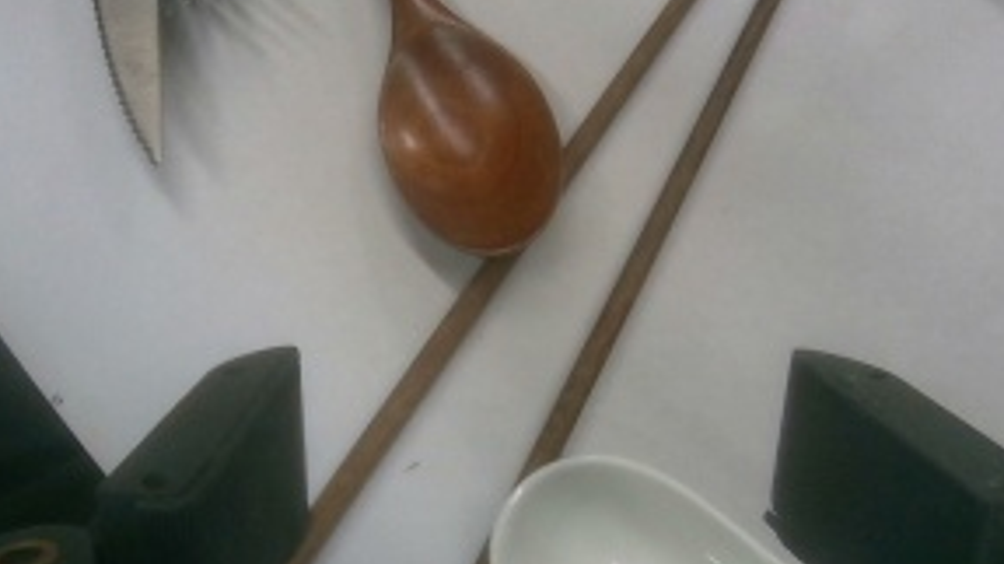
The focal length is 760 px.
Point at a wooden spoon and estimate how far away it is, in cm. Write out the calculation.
Position in the image: (470, 134)
Edge pixels: (383, 93), (533, 80)
Size in the image = √((533 - 383)² + (93 - 80)²) = 151 px
Real size ≈ 3.6 cm
Distance from the camera = focal length × real size / size in the image = 760 × 3.6 / 151 = 18.1 cm
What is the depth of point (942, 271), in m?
0.177
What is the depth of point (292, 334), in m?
0.188
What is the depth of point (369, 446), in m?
0.178
